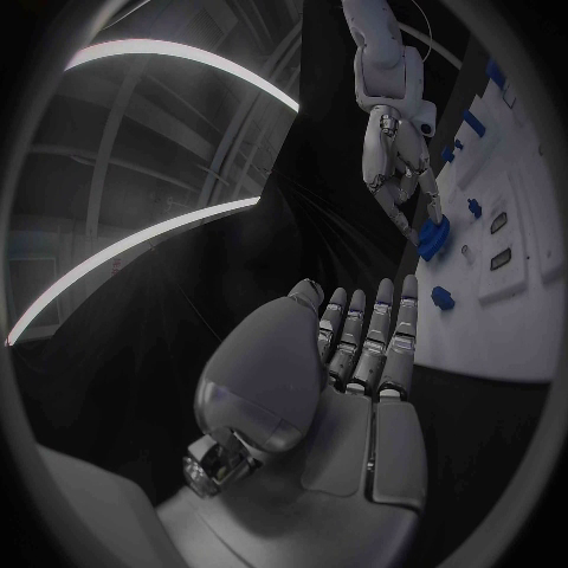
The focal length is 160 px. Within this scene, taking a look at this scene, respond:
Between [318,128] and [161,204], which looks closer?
[318,128]

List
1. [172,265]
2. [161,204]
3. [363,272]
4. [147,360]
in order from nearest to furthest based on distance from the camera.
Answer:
[147,360] < [172,265] < [363,272] < [161,204]

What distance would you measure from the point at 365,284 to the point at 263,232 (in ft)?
2.746

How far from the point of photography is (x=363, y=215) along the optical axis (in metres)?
1.167

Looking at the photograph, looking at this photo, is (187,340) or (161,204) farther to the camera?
(161,204)

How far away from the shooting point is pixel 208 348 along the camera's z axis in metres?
0.585

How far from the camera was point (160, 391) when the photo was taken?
400 millimetres

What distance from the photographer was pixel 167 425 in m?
0.360

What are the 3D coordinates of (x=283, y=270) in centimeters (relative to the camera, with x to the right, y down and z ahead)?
(-2.5, -8.1, 113.3)

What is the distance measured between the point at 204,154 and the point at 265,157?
4.406 ft

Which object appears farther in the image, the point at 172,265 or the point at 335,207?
the point at 335,207

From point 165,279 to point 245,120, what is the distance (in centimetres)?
238.1

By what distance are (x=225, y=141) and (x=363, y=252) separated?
2.253 m

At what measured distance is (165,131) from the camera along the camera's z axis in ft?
3.905

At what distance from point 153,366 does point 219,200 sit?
8.476 feet

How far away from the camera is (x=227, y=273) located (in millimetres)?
861

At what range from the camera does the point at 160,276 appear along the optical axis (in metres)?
0.638

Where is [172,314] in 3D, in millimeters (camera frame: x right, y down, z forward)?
(-480, 98, 577)

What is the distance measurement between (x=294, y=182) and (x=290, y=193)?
0.091 m

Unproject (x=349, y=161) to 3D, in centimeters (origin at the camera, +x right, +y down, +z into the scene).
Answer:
(51.9, -81.8, 113.8)

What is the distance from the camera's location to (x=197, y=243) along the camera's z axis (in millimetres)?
873

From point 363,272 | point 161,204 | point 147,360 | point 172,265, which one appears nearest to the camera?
point 147,360

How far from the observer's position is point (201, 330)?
611 mm
